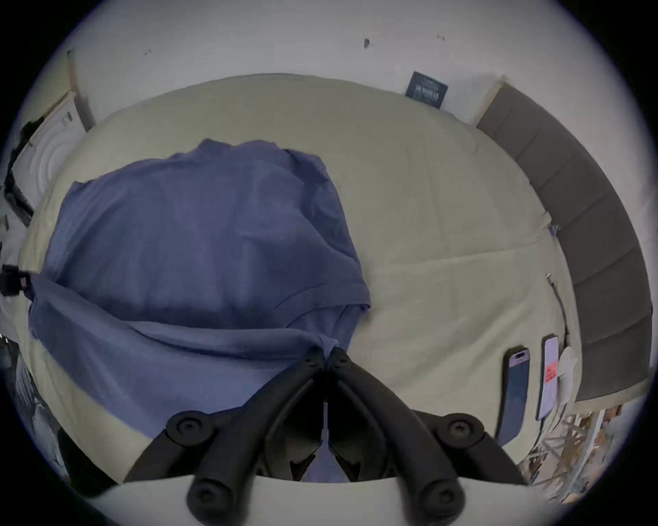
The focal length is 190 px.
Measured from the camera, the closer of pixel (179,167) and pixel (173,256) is pixel (173,256).
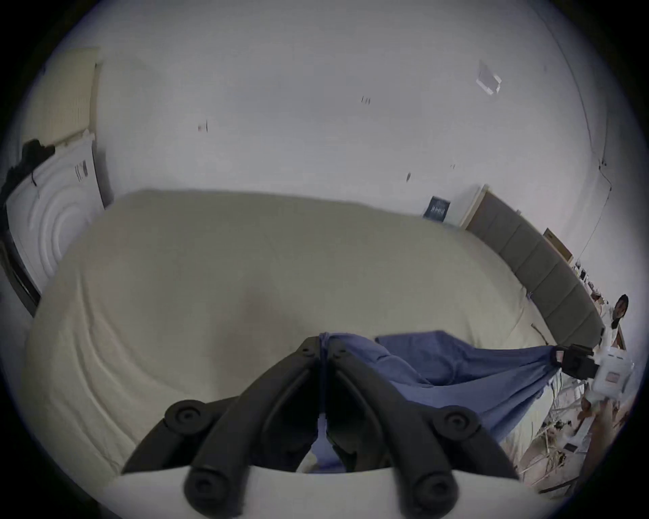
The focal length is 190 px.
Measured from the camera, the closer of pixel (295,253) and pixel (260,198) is pixel (295,253).
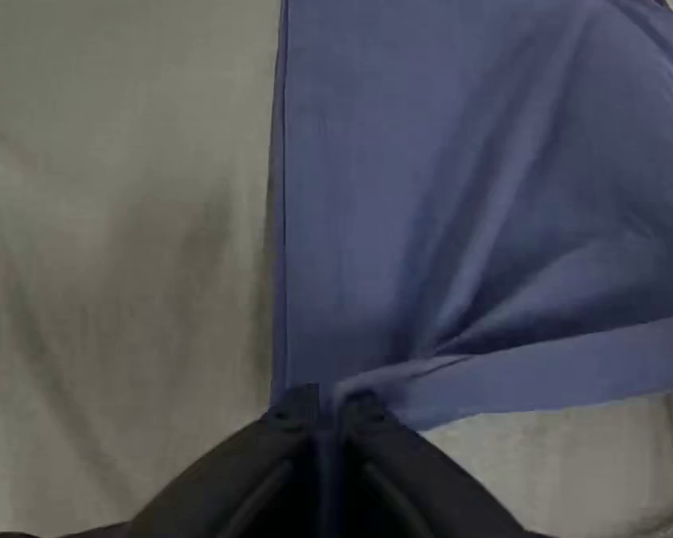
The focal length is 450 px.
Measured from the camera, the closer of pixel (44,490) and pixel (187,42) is pixel (44,490).
